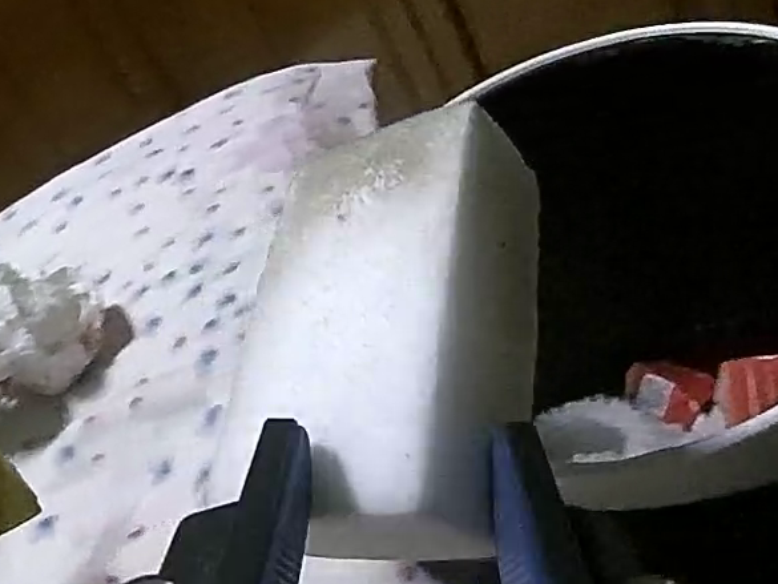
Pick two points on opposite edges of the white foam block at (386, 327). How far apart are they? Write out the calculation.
Real size ~ 5.3 cm
Edge pixels: (255, 298), (535, 361)
Size in pixels = sqrt((535 - 255)**2 + (361 - 298)**2) = 287 px
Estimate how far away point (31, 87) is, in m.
1.500
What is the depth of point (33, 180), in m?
1.547
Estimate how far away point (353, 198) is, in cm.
15.5
